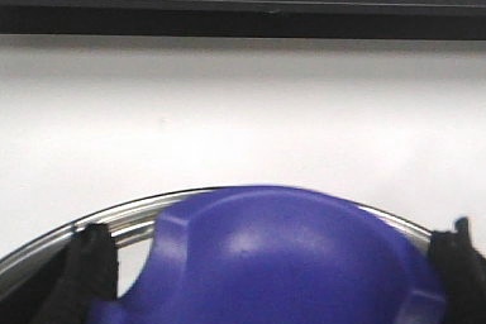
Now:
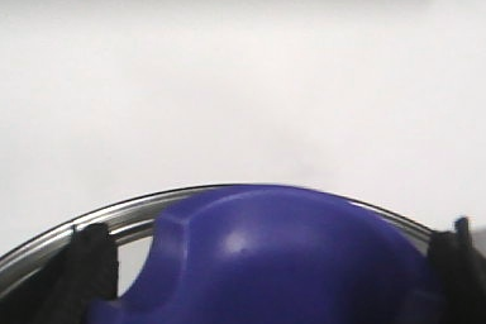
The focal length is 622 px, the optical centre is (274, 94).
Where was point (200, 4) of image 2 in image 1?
[393, 103]
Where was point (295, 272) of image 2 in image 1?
moved
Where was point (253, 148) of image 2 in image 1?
hidden
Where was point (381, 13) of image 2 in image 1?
out of view
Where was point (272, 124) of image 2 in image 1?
[454, 216]
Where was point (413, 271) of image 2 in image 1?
on the gripper
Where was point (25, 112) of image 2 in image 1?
hidden
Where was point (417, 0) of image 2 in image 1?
out of view
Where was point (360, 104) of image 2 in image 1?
out of view
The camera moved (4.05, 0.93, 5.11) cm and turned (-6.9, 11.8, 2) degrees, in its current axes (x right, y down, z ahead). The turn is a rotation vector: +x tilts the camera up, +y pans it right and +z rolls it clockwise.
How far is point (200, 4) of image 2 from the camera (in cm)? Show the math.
Same point in image 1: (393, 103)
Lens distortion: small
With the camera's turn undone = (393, 103) rotated by (6.9, -11.8, -2) degrees = (263, 26)
Parallax in x = 263 − 200 = 63 px
Pixels from centre = 263 − 274 = -11 px
Depth = (focal length × move right − pixels from centre × move ahead) ÷ parallax = (622 × 4.05 − (-11) × 5.11) ÷ 63 = (2519.1 − (-56.21)) ÷ 63 = 2575.31 ÷ 63 = 40.9 cm
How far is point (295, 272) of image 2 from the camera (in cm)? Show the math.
Same point in image 1: it moved, so can't triangulate
Depth ≈ 11.4 cm
